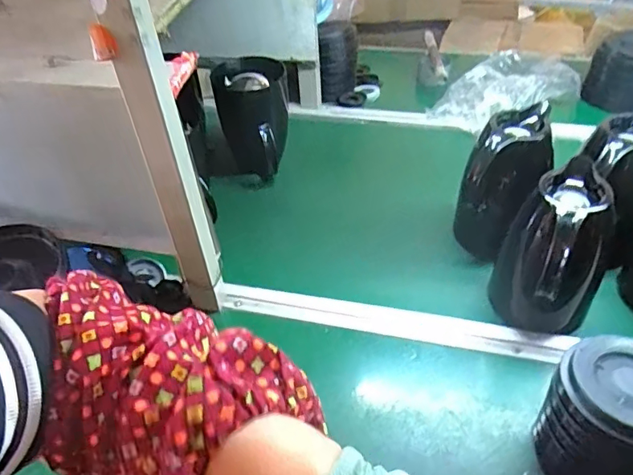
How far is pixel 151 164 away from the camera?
2.096 feet

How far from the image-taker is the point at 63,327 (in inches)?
11.35

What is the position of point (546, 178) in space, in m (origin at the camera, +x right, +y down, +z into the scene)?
(0.275, -0.070, 0.616)

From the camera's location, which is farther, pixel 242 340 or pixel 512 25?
pixel 512 25

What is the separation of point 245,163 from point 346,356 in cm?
45.3

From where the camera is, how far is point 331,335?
69.0 cm

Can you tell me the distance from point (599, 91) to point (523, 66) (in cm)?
16.9

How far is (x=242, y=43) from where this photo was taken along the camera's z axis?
1.03m

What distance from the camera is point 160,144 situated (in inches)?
23.85

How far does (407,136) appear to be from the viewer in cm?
106.7

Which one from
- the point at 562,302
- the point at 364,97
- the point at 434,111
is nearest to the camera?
the point at 562,302

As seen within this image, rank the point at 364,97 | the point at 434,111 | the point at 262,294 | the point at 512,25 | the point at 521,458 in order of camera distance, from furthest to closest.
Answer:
the point at 512,25 > the point at 364,97 > the point at 434,111 > the point at 262,294 > the point at 521,458

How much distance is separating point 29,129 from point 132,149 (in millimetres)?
129

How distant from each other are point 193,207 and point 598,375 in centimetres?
50.4

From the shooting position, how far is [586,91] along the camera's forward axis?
1128 millimetres

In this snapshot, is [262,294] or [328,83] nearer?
[262,294]

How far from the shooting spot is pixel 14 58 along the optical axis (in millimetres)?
600

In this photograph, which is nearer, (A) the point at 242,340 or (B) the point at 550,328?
(A) the point at 242,340

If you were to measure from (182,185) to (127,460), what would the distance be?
447mm

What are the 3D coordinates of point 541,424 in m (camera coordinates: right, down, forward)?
(0.256, 0.214, 0.587)

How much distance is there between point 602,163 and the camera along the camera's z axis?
652mm

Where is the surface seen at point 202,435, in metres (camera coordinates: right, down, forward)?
(-0.051, 0.090, 0.233)

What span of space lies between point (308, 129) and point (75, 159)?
0.54m
